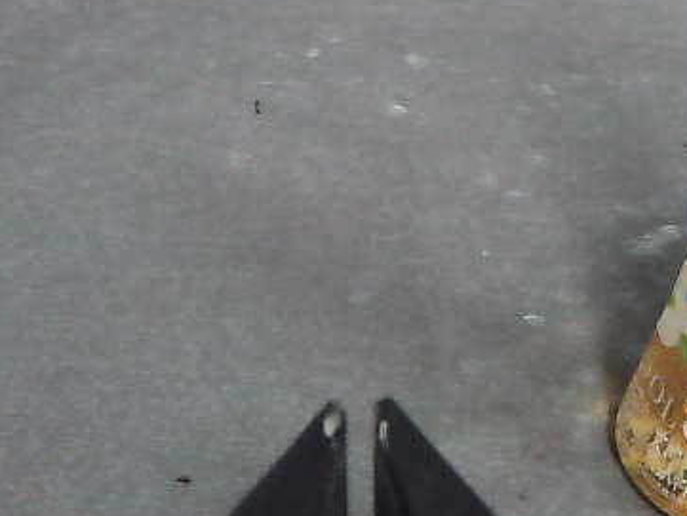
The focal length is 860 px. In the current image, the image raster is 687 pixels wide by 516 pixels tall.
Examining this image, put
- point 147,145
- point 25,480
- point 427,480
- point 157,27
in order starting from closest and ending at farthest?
point 427,480 < point 25,480 < point 147,145 < point 157,27

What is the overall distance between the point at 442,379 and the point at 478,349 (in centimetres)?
2.3

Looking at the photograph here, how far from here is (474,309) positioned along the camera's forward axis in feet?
1.102

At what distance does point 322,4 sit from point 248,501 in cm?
53.8

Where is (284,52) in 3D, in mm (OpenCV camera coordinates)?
(-36, -125, 520)

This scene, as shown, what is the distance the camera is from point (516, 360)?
314mm

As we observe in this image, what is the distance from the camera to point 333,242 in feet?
1.195

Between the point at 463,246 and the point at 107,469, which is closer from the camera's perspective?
the point at 107,469

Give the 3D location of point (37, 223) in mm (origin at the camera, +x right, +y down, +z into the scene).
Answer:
(-125, -14, 358)

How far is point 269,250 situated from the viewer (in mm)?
357

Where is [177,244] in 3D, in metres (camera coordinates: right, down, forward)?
(-0.067, -0.006, 0.354)

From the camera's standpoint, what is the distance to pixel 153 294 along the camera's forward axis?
1.076 feet

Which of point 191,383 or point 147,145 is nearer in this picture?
point 191,383

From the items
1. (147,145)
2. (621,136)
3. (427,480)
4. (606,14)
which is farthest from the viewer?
(606,14)

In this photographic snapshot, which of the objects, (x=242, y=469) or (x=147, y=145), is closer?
(x=242, y=469)

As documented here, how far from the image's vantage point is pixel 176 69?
1.604 feet

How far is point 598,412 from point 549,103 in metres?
0.246

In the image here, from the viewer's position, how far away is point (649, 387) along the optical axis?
0.247 meters

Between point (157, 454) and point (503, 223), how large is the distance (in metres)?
0.191

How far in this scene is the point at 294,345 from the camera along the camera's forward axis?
0.311m

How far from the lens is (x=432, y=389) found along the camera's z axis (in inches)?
11.75

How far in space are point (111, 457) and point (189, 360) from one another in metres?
0.047

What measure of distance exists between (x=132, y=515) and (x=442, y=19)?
17.10 inches
